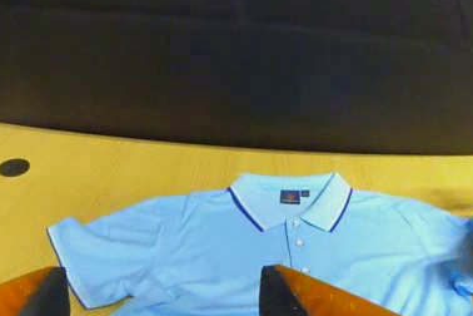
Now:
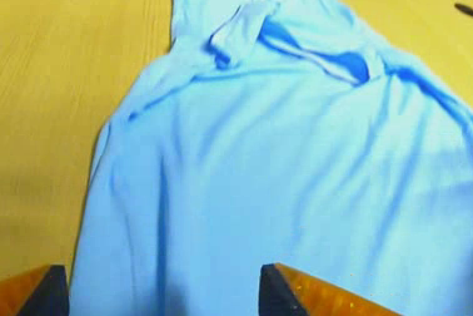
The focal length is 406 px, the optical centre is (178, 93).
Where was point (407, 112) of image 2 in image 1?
out of view
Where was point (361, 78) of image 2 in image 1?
out of view
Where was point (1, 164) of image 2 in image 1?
out of view
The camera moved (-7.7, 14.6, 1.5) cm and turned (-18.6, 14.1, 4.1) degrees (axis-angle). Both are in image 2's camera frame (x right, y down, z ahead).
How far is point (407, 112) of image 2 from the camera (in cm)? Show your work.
Same point in image 1: out of view, so can't triangulate
Depth ≈ 32.8 cm
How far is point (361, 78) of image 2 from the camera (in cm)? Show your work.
Same point in image 1: out of view, so can't triangulate
Depth ≈ 35.8 cm
